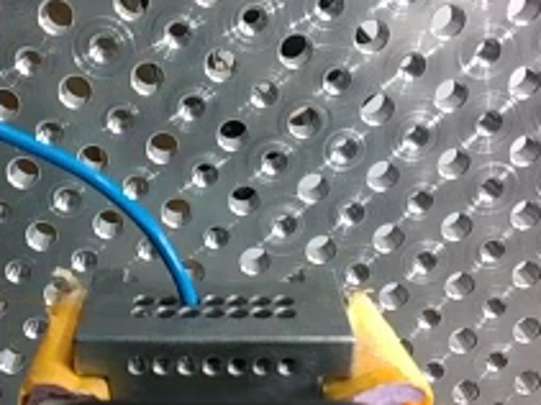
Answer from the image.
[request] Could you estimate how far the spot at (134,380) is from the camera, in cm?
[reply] About 12.1 centimeters from the camera.
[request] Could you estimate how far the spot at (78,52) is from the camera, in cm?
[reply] About 20.0 centimeters from the camera.
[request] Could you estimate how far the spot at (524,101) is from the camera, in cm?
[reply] About 22.0 centimeters from the camera.
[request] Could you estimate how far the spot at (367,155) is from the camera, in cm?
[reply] About 22.1 centimeters from the camera.
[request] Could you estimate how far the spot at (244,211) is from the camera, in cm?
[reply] About 22.3 centimeters from the camera.
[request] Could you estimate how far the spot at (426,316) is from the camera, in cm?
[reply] About 24.8 centimeters from the camera.
